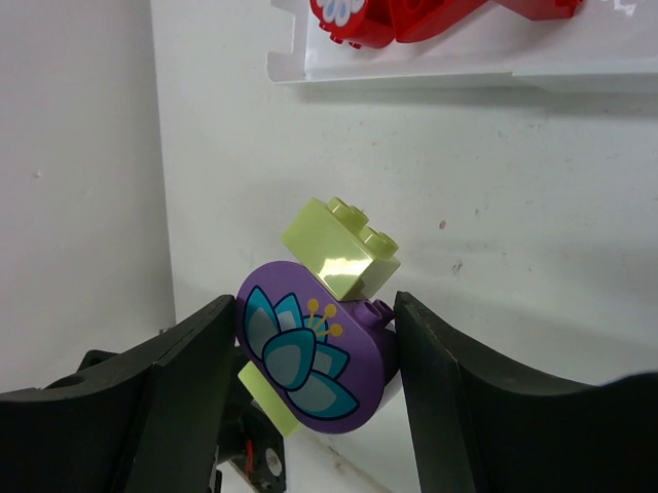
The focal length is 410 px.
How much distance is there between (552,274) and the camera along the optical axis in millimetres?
199

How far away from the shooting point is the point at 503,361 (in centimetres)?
8.3

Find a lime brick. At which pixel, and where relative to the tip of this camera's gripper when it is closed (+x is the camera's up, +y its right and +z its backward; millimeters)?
(339, 252), offset (18, 8, 17)

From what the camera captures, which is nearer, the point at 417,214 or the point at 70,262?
the point at 417,214

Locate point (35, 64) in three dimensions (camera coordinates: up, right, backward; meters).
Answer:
(0.270, -0.431, -0.585)

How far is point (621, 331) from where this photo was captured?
0.179 m

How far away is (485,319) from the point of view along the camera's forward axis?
23.1 centimetres

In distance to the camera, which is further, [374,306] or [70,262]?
[70,262]

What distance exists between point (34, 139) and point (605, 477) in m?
0.744

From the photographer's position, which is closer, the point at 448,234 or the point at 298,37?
the point at 448,234

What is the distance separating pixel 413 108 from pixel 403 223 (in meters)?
0.073

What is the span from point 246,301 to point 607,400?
0.121m

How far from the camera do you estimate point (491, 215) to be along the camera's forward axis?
0.221 meters

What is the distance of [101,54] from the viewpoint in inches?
25.11

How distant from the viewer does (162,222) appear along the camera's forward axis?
72.2 centimetres

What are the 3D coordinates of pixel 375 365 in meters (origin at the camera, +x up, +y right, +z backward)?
(-0.035, 0.014, -0.123)

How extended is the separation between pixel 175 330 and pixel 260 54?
34.9 centimetres

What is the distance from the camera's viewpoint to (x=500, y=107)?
0.210m
